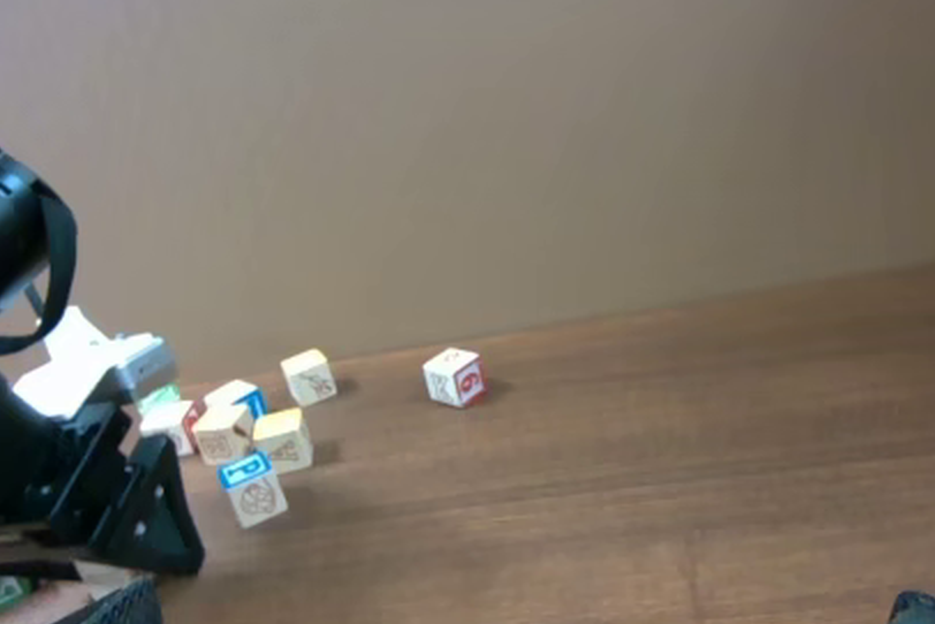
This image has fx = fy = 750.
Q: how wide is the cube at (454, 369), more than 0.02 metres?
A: yes
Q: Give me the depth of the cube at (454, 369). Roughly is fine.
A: 52 centimetres
